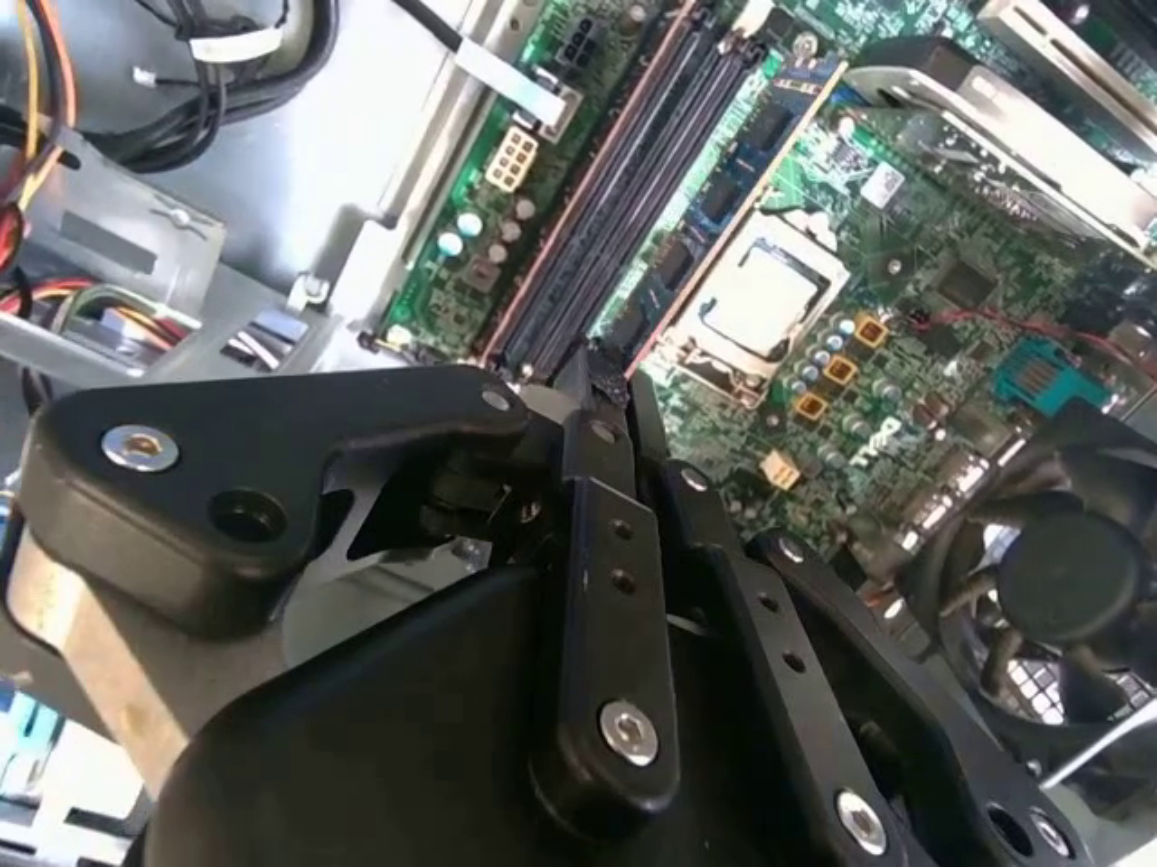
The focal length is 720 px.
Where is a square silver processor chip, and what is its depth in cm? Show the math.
Location: (769, 298)
Edges: (727, 339), (790, 264)
Apparent size = sqrt((790 - 727)^2 + (339 - 264)^2) = 98 px
Physical size: about 3.5 cm
Depth = focal length * physical size / apparent size = 720 * 3.5 / 98 = 25.7 cm
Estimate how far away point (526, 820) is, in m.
0.06
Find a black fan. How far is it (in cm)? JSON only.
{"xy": [1067, 578], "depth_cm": 21.8}
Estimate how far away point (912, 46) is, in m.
0.19
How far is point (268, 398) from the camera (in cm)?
8.5
